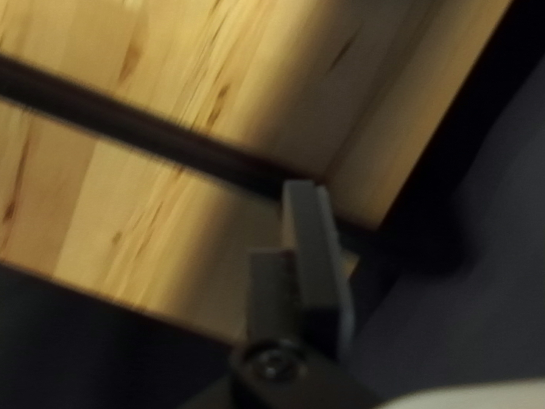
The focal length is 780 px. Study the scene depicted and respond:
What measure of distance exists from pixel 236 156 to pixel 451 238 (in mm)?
154

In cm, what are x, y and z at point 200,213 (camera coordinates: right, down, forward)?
(-4.8, 0.6, 51.8)

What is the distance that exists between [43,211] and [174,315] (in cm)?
12.0

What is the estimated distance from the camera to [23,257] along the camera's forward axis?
1.772 ft

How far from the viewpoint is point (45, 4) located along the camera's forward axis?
45.0 centimetres

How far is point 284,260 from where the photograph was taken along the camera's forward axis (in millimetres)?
130

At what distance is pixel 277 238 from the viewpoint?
525 mm

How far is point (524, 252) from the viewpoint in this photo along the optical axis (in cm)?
50.1

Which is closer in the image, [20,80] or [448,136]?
[20,80]

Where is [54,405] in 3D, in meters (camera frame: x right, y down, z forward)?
(-0.203, 0.187, 0.714)

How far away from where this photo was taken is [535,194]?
50.8 centimetres

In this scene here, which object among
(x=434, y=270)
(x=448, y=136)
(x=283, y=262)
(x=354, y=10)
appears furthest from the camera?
(x=448, y=136)

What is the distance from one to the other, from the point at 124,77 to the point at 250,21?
0.084m

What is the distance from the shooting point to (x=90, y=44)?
462mm

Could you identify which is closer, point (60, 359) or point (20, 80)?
point (20, 80)

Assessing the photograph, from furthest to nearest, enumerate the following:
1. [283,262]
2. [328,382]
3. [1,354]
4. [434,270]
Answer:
1. [1,354]
2. [434,270]
3. [283,262]
4. [328,382]

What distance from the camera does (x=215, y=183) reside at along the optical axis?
50.6 cm

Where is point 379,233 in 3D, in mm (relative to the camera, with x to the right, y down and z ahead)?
(65, 18, 480)

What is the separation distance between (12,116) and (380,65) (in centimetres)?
22.8

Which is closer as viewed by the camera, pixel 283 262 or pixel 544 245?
pixel 283 262

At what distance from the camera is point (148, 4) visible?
0.448 meters

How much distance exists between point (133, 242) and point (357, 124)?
0.172 metres
